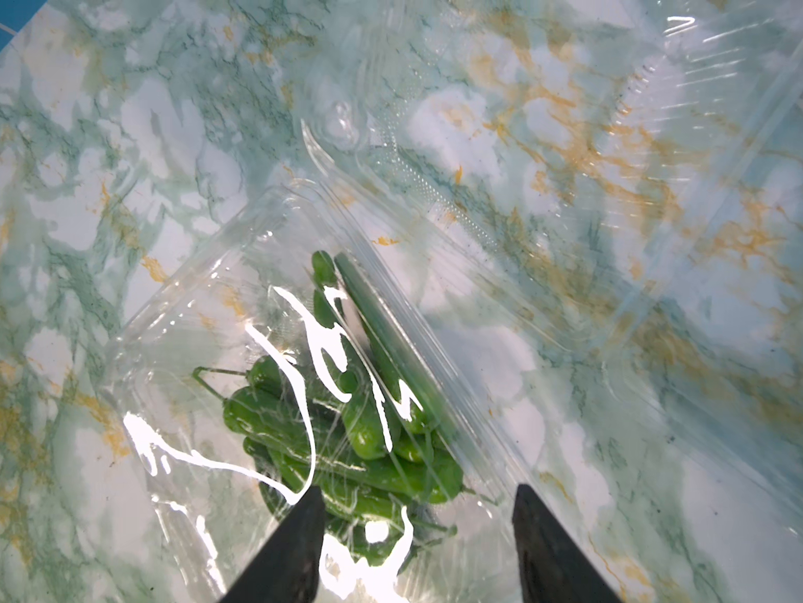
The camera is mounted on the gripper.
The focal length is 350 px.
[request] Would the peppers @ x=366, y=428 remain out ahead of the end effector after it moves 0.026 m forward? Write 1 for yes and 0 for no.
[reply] 1
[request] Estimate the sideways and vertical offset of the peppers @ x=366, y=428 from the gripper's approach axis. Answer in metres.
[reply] 0.017 to the left; 0.021 down
